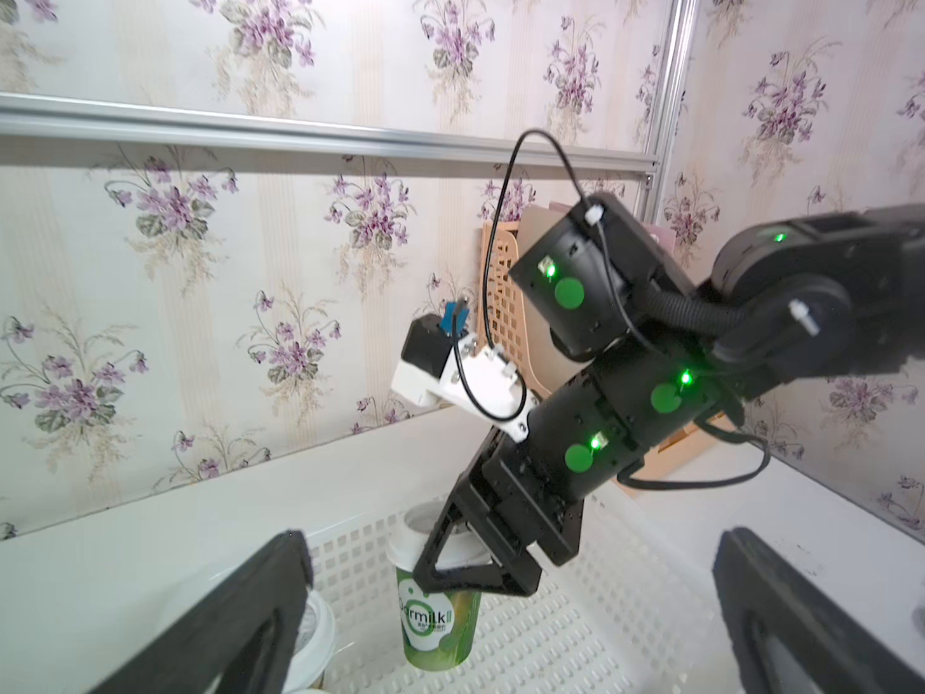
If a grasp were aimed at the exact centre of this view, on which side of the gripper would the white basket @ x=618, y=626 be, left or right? right
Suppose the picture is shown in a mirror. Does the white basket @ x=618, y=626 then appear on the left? yes
